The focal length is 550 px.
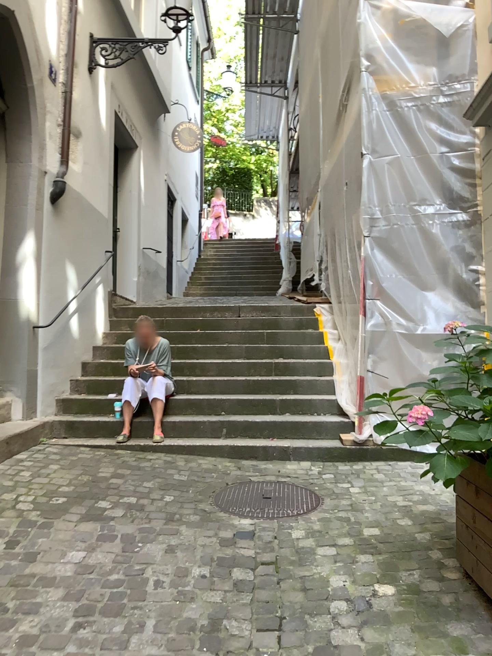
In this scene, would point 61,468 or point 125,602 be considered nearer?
point 125,602

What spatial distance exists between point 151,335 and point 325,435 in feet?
5.81

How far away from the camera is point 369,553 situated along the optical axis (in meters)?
2.61

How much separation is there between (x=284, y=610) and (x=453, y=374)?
1.15 m

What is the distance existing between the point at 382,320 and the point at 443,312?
481mm

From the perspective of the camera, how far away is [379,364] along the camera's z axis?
4.50 meters

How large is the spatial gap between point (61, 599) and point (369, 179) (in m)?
3.85

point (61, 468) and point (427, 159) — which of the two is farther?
point (427, 159)

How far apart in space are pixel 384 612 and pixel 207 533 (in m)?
1.08

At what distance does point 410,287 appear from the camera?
4480 millimetres

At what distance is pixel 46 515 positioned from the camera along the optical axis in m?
3.03

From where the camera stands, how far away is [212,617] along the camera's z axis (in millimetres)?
2150

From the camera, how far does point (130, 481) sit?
3643mm

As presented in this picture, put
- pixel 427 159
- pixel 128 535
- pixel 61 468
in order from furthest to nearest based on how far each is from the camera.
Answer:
pixel 427 159 > pixel 61 468 > pixel 128 535

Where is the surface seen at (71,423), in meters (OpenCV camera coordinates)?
(-1.58, 0.87, 4.96)

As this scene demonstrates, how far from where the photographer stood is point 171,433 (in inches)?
191

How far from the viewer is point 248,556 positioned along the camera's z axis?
2652 millimetres

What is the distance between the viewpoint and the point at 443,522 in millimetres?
2920

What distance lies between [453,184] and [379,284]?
0.99 m

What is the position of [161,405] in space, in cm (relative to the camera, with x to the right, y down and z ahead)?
(-75, 69, 482)

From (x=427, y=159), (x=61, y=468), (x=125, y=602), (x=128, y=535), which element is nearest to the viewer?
(x=125, y=602)

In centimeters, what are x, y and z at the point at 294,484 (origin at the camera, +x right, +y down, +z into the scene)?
(32, 108, 373)
